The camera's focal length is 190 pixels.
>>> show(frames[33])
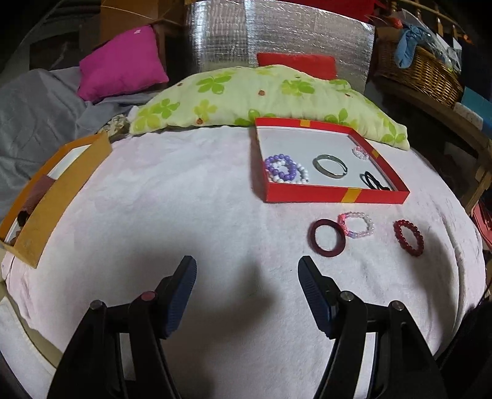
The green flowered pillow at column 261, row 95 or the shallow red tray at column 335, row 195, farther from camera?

green flowered pillow

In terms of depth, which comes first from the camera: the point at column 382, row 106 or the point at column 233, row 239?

point at column 233, row 239

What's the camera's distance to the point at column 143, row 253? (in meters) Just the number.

0.193

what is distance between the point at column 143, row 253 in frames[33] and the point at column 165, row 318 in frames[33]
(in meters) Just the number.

0.155

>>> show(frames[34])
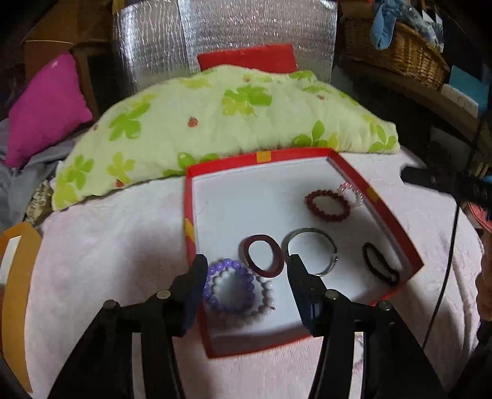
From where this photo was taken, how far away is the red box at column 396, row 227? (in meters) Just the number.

0.201

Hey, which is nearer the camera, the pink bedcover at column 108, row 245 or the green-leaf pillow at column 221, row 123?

pink bedcover

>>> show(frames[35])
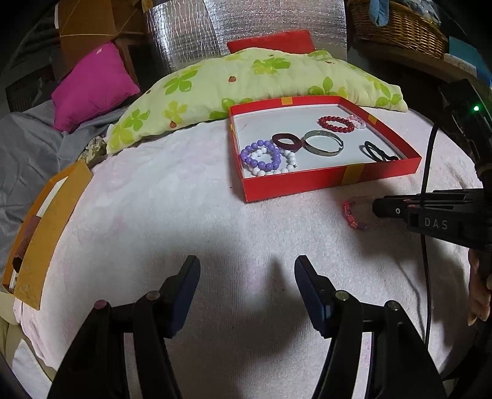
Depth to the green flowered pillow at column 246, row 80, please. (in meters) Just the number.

0.353

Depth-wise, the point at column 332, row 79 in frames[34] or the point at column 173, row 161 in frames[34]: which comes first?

point at column 173, row 161 in frames[34]

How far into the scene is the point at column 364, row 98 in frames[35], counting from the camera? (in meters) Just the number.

0.363

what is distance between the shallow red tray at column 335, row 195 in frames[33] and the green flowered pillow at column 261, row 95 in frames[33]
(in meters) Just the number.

0.330

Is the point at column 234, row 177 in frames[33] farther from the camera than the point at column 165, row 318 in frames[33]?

Yes.

